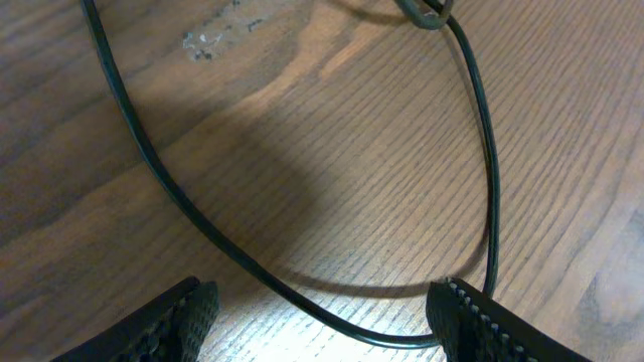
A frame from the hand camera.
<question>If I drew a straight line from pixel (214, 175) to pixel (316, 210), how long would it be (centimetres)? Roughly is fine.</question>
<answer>Roughly 5 cm</answer>
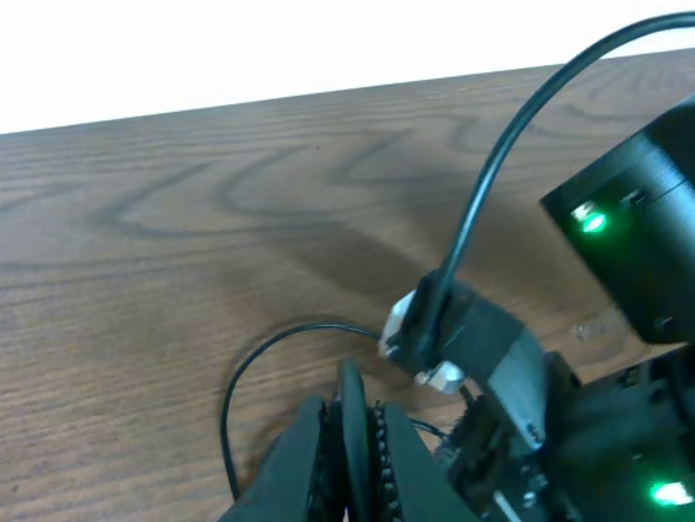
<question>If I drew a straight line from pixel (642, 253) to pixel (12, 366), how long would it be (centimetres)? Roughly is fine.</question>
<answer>Roughly 37 cm</answer>
